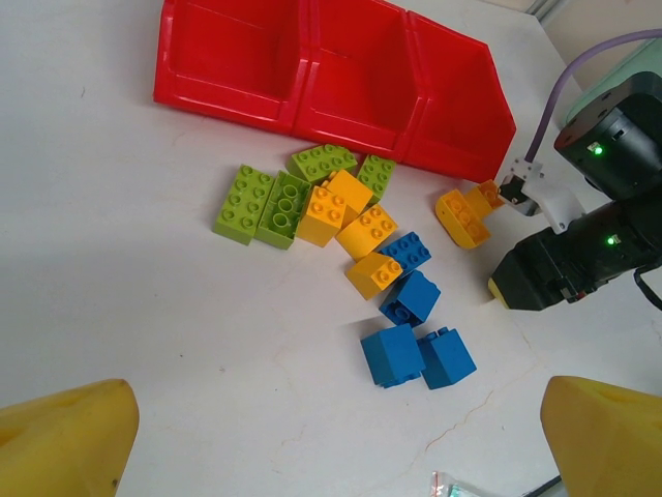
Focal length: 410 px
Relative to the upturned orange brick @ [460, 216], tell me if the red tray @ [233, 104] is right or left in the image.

left

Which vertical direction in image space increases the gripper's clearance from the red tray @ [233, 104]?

down

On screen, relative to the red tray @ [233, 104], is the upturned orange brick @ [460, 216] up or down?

down

